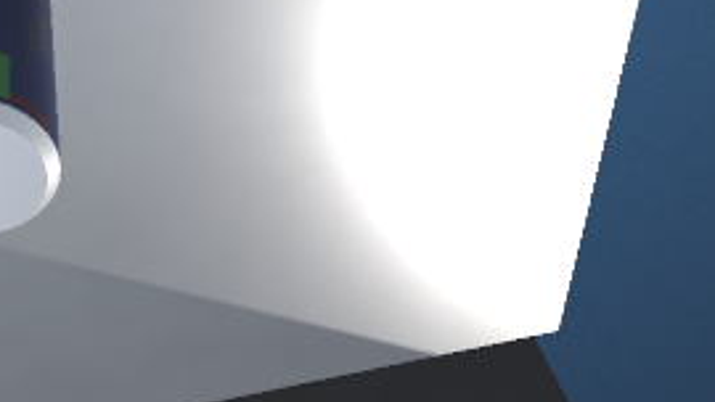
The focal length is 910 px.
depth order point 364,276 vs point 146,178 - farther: point 364,276
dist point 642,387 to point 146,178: 214 cm
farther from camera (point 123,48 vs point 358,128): point 358,128
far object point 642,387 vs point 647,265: point 642,387
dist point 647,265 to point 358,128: 169 cm
